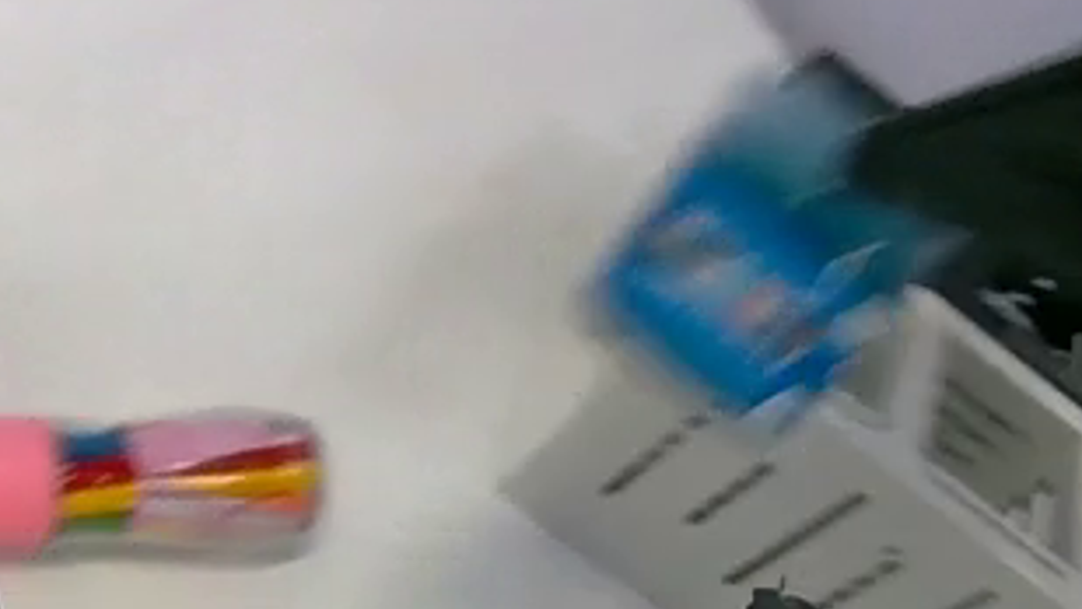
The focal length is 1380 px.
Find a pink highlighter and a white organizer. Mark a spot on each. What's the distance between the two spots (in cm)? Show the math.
Pink highlighter: at (222, 481), depth ≈ 44.8 cm
White organizer: at (929, 509), depth ≈ 48.0 cm
Offset in the image plane ≈ 24.3 cm
Depth offset = 48.0 - 44.8 = 3.2 cm
Straight-line distance = √(offset in the image plane² + depth offset²) = √(24.3² + 3.2²) = 24.5 cm
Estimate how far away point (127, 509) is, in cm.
43.7
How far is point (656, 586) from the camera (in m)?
0.561
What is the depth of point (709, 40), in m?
0.811
